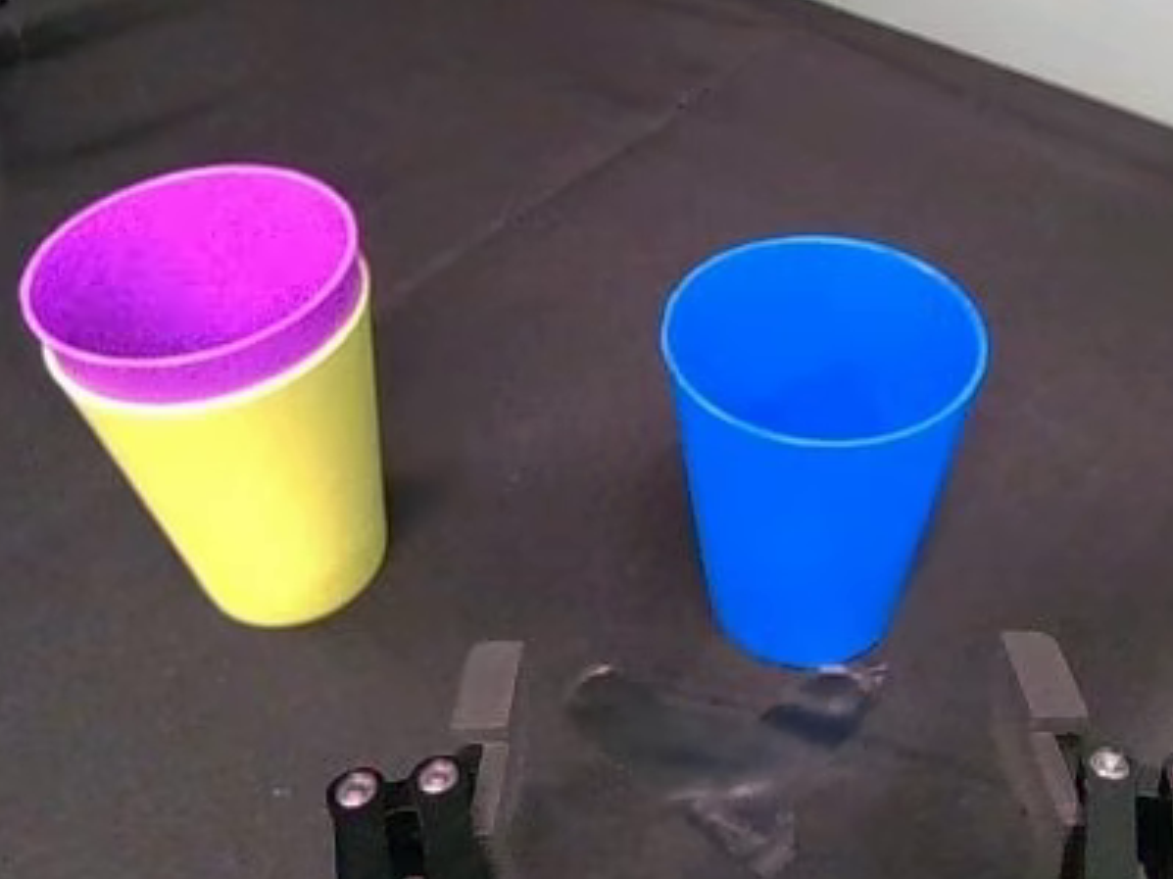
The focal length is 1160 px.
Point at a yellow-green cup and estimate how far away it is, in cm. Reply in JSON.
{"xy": [268, 495], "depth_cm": 23.5}
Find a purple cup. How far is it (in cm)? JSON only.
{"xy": [192, 271], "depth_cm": 25.7}
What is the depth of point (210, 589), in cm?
26.4
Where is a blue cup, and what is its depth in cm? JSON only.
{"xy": [821, 445], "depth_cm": 20.5}
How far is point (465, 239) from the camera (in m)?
0.388
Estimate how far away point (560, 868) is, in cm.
22.9
